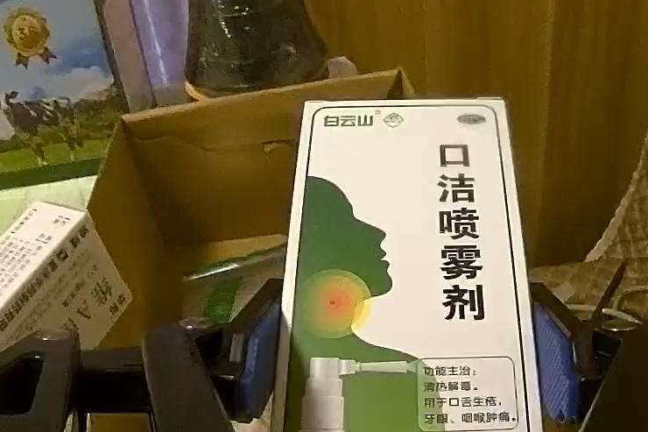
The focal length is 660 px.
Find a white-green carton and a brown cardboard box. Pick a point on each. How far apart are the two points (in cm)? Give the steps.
White-green carton: pixel (405, 369), depth ≈ 11.9 cm
Brown cardboard box: pixel (195, 183), depth ≈ 48.6 cm
Difference in the image plane ≈ 16.0 cm
Depth difference = 48.6 − 11.9 = 36.7 cm
Total distance = √(difference in the image plane² + depth difference²) = √(16.0² + 36.7²) = 40.0 cm
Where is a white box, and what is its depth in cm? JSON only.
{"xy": [49, 274], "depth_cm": 17.3}
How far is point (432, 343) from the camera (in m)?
0.123
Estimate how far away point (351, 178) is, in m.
0.150
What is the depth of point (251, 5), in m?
0.524
